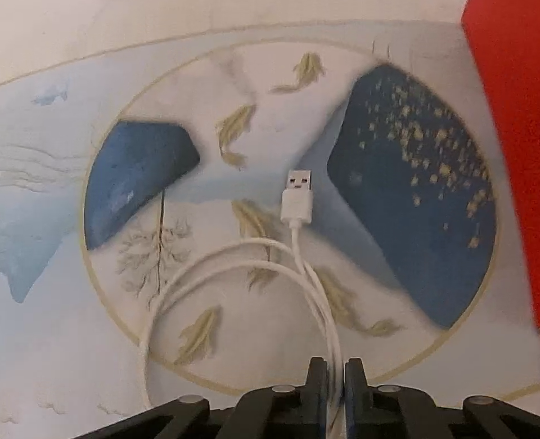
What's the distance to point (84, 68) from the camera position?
28.7 centimeters
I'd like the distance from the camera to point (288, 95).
26.0 centimeters
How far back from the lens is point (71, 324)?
19.2 centimeters
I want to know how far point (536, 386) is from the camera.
16.5 centimeters
